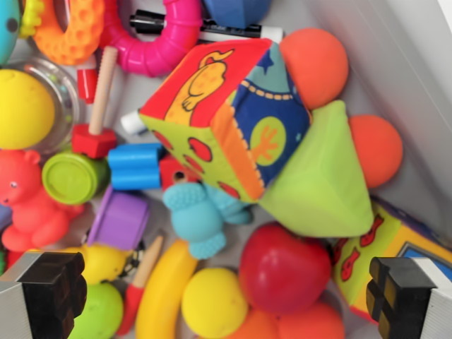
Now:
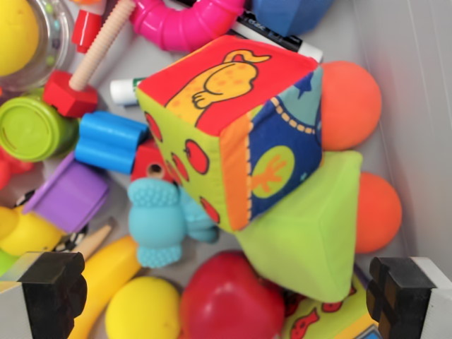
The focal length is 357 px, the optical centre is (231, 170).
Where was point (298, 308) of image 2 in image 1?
[342, 254]
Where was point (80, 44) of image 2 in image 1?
[87, 97]
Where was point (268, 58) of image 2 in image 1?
[231, 51]
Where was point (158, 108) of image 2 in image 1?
[159, 123]
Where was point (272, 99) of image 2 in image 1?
[242, 82]
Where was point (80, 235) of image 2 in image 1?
[140, 252]
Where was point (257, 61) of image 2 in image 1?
[224, 57]
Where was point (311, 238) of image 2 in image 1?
[320, 184]
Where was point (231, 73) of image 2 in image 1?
[206, 74]
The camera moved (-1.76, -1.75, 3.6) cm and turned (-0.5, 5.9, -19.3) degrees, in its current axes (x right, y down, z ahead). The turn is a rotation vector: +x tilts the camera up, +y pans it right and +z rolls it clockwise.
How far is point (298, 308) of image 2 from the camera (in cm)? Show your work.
Match in image 1: (342, 254)
Lens distortion: small
With the camera's turn undone = (342, 254) rotated by (0.5, -5.9, 19.3) degrees = (271, 274)
Parallax in y = 274 - 308 = -34 px
Pixels from centre = 274 - 170 = 104 px
Depth = (focal length * move down - pixels from centre * move ahead) / parallax = (357 * (-1.75) - 104 * 3.6) / (-34) = (-624.75 - 374.4) / (-34) = -999.15 / (-34) = 29.4 cm
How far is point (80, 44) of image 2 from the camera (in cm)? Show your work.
Match in image 1: (87, 97)
Lens distortion: small
With the camera's turn undone = (87, 97) rotated by (0.5, -5.9, 19.3) degrees = (78, 39)
Parallax in y = 39 - 44 = -5 px, too small to triangulate
Depth: about 25.7 cm
